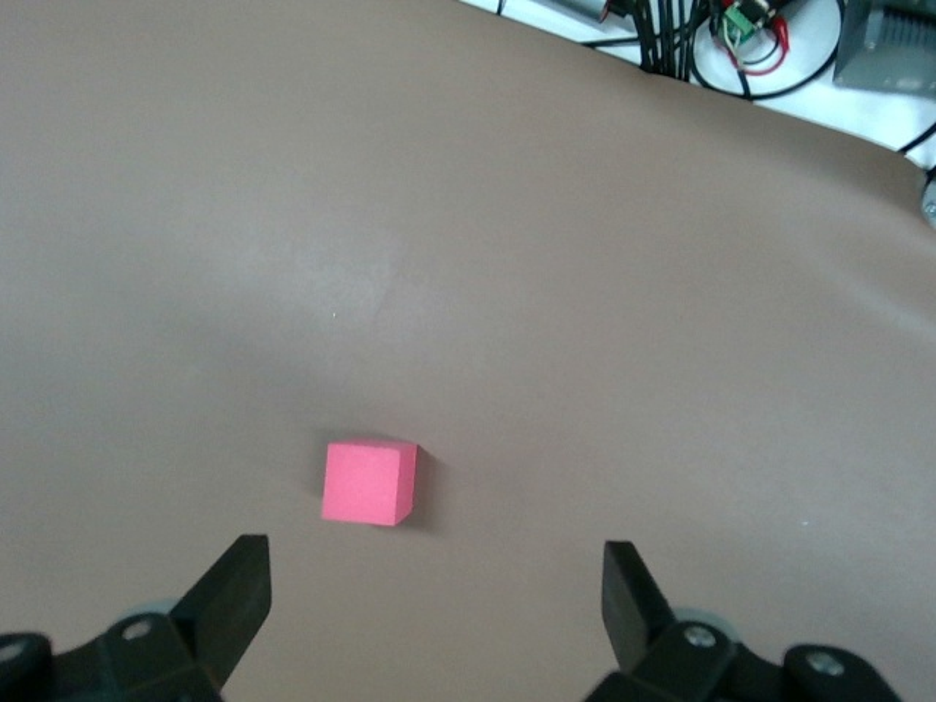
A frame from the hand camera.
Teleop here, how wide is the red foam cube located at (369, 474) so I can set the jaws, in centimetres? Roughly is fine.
7
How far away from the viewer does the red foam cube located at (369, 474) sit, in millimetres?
441
